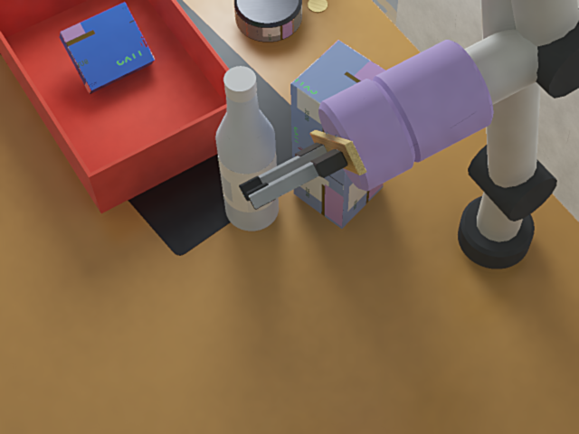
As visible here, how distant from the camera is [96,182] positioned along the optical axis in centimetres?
110.9

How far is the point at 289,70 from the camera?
49.66 inches

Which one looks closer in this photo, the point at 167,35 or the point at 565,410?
the point at 565,410

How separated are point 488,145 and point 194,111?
1.341 feet

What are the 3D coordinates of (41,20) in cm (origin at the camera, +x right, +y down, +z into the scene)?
(-31.5, -24.9, 130.3)

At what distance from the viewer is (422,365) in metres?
1.058

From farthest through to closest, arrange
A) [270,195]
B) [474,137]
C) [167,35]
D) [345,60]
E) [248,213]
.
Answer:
[167,35], [474,137], [248,213], [345,60], [270,195]

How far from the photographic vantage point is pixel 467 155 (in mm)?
1192

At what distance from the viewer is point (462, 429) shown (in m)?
1.023

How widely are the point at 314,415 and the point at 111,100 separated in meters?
0.463

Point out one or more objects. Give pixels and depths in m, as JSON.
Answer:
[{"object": "box", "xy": [107, 48], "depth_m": 1.226}, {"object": "coin", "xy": [317, 5], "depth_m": 1.313}]

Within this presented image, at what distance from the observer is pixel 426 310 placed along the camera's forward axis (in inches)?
42.93

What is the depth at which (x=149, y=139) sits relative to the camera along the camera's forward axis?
120.7 centimetres

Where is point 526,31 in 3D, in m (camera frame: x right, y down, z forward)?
(0.170, -0.133, 0.737)

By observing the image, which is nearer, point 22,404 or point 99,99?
point 22,404

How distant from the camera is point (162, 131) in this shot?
1.213m

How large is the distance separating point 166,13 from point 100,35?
0.094 meters

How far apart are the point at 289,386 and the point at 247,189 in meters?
0.343
